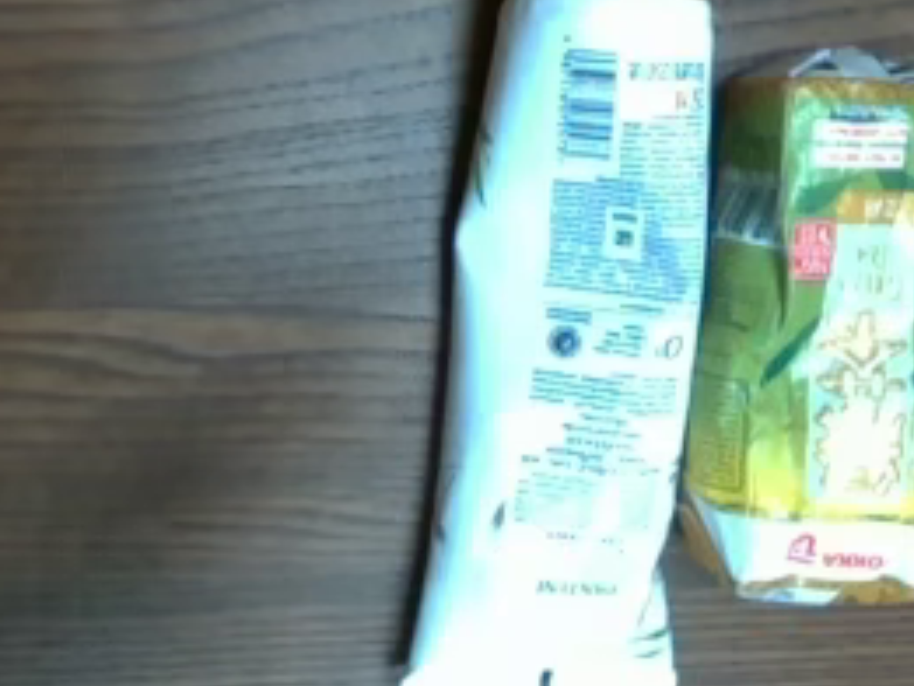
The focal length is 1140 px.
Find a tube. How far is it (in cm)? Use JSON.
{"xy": [579, 295], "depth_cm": 27.0}
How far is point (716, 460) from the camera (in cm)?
28.2
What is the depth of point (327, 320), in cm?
29.2
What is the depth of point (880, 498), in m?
0.27
